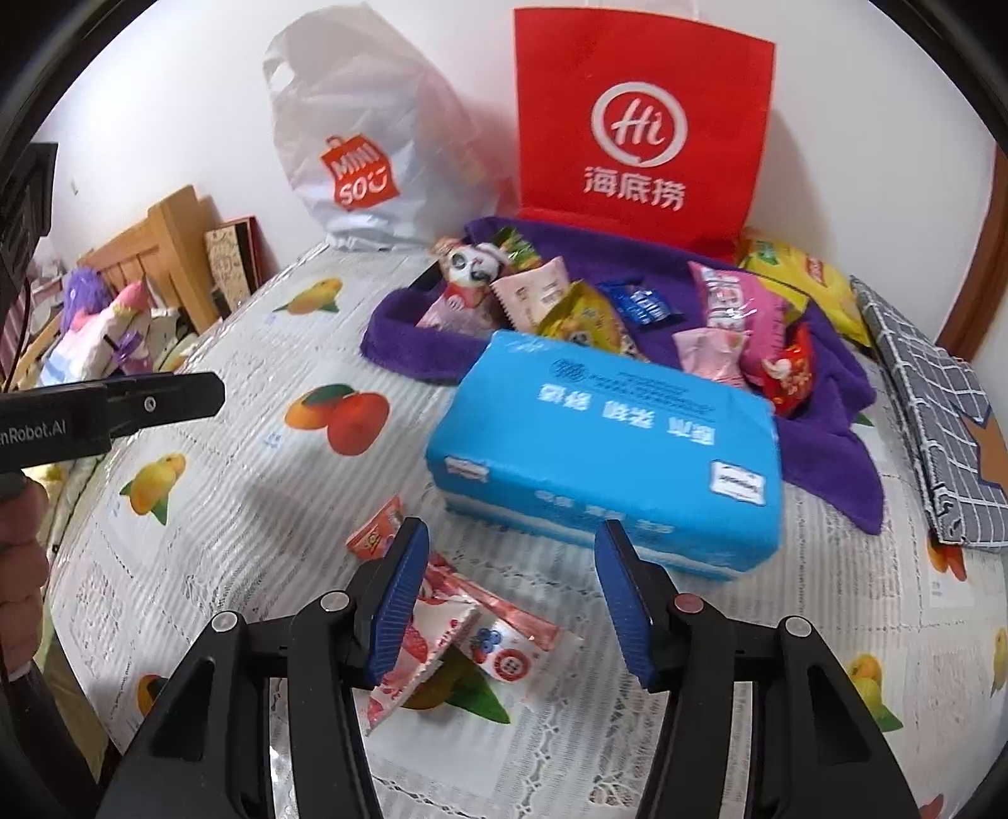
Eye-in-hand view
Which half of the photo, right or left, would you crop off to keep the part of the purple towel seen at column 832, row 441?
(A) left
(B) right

A

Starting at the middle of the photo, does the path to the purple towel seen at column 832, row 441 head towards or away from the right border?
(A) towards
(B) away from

A

